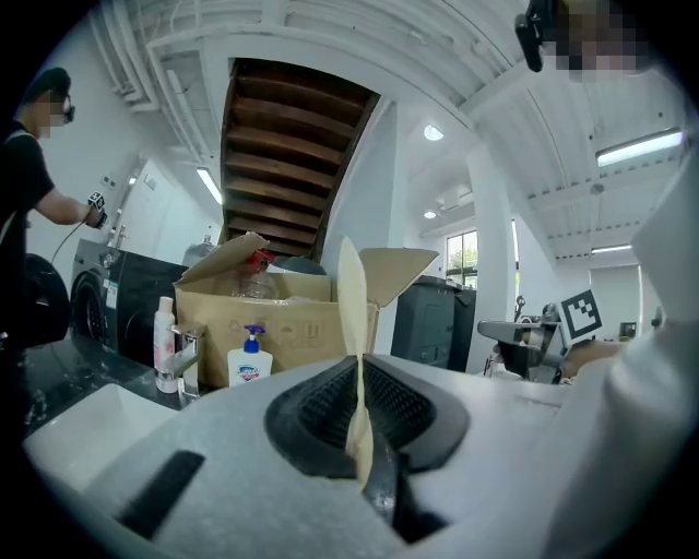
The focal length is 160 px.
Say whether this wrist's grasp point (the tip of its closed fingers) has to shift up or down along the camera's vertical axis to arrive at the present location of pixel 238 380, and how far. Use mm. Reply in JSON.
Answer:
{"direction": "down", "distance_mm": 150}

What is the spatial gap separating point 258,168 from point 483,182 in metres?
2.084

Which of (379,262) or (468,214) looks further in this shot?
(468,214)

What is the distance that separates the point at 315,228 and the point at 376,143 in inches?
48.05

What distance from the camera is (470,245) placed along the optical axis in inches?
209.83

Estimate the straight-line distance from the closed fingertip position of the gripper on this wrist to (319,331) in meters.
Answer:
0.294

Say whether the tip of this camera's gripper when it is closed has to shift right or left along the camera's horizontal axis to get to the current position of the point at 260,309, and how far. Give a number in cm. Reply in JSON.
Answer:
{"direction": "left", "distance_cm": 21.6}

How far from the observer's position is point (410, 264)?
529mm

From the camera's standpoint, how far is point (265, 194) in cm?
156.3

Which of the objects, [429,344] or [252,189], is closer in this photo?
[429,344]

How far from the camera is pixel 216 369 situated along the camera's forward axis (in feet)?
0.992

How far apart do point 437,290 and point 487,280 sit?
17.52 inches

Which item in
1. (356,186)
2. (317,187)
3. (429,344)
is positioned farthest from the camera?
(317,187)

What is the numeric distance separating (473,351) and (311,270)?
1.389m

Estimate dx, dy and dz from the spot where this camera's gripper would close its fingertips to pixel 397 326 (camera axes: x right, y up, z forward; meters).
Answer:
(0.252, -0.248, 0.855)

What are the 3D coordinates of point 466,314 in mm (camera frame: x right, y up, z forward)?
(956, -318, 1227)

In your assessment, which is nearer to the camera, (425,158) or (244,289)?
(244,289)

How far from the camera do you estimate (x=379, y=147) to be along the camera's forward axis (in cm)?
107.8

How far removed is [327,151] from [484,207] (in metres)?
1.502

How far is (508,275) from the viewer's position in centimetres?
87.0

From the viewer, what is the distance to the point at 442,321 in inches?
39.50

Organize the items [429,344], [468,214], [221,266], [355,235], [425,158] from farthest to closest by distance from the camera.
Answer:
[468,214] → [425,158] → [355,235] → [429,344] → [221,266]

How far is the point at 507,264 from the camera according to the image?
0.884m

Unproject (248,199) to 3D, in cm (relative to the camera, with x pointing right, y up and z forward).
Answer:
(-127.1, 94.5, 167.3)

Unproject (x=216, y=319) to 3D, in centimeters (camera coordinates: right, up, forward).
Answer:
(-31.1, -9.4, 30.4)

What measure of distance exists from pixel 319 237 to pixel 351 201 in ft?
2.580

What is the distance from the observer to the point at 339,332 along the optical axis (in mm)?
395
